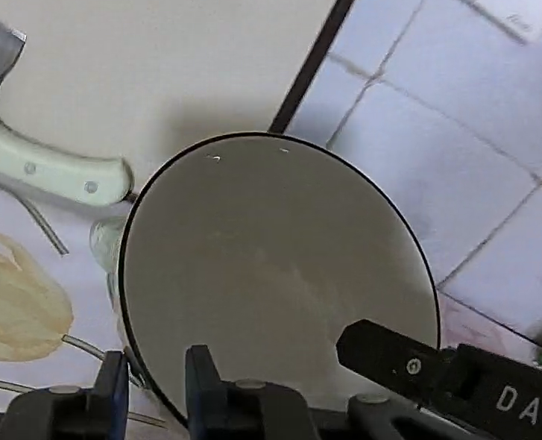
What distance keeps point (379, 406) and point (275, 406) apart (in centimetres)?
2.0

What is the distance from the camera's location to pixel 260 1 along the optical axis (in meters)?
0.28

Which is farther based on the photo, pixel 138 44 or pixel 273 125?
pixel 273 125

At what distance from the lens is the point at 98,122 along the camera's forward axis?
0.32 meters

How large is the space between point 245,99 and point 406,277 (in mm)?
152

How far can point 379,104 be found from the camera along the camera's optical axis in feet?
1.17

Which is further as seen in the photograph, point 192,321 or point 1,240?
point 1,240

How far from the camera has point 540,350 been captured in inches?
18.55

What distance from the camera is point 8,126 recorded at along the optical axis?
0.32 metres

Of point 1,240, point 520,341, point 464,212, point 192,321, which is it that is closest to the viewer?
point 192,321

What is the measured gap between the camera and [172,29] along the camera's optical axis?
11.40 inches

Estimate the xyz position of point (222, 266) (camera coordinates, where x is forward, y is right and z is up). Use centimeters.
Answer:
(20.0, -1.7, -1.7)

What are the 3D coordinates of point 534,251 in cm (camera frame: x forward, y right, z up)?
(41.7, 21.6, -2.4)

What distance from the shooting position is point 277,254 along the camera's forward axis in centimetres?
21.1

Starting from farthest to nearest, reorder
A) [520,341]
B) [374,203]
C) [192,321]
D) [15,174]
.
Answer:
[520,341] → [15,174] → [374,203] → [192,321]

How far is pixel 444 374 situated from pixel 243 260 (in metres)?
0.09

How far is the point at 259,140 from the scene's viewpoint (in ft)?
0.66

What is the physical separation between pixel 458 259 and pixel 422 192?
0.244ft

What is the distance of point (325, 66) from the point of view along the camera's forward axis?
1.135ft

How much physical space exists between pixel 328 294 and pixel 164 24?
0.568ft

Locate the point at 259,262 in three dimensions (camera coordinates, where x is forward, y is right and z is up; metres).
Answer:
(0.209, -0.004, -0.016)

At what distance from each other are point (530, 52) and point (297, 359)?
0.815 ft

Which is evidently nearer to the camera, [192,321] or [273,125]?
[192,321]
